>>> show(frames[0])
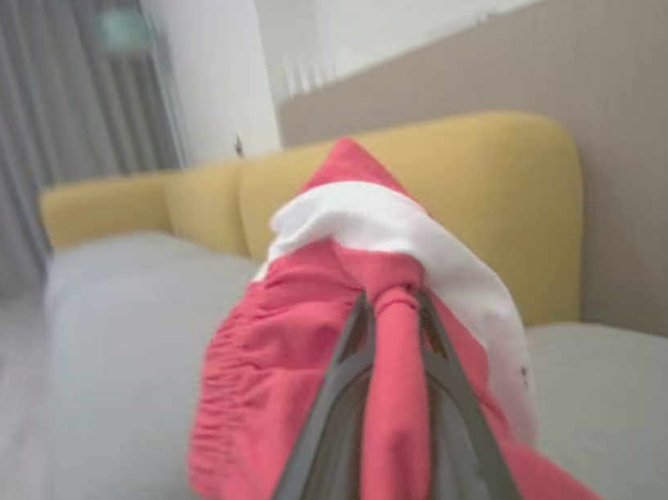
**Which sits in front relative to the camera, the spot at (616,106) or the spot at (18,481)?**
The spot at (616,106)

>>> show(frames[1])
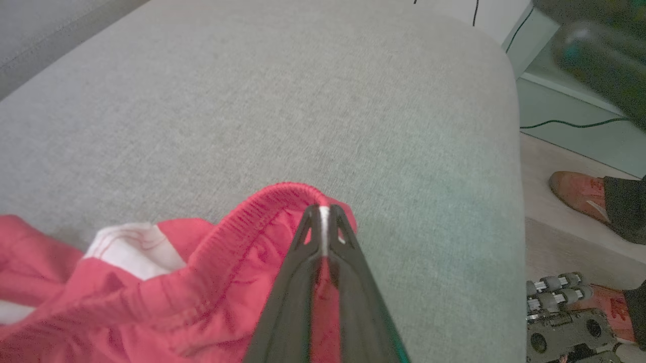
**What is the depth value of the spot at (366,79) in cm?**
24.3 cm

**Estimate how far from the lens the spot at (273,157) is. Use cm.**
18.0 cm

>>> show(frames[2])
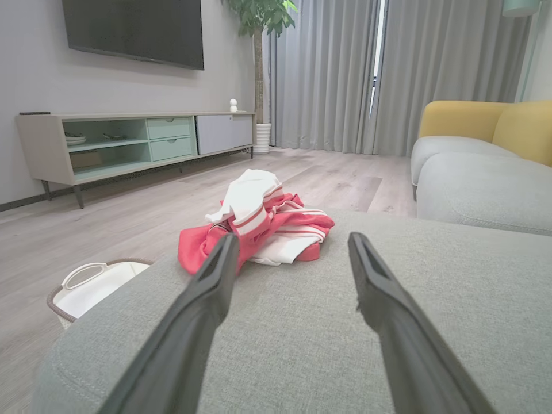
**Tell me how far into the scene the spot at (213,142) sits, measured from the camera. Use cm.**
252.0 cm

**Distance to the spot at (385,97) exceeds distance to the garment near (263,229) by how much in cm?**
308.8 cm

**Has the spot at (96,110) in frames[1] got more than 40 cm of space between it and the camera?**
No

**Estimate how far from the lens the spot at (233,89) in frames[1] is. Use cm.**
21.1 cm

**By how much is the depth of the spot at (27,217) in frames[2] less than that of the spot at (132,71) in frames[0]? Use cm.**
168.7 cm

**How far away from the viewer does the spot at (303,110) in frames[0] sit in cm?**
158.3 cm

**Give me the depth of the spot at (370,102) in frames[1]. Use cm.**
22.7 cm

